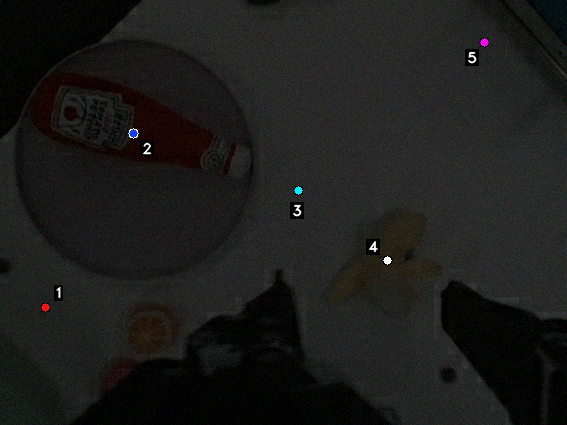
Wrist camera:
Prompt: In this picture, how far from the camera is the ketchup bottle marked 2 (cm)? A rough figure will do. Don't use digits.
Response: fifty-three centimetres

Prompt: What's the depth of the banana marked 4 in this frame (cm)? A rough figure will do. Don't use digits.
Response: fifty-nine centimetres

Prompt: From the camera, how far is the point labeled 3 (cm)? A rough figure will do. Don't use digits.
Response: fifty-nine centimetres

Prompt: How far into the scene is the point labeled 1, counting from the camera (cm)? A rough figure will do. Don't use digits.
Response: fifty-eight centimetres

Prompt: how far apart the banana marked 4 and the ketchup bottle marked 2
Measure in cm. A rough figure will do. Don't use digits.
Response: thirty centimetres

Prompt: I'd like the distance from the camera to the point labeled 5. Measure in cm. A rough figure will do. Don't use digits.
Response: sixty centimetres

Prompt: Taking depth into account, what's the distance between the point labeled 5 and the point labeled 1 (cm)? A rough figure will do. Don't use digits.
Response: fifty-five centimetres

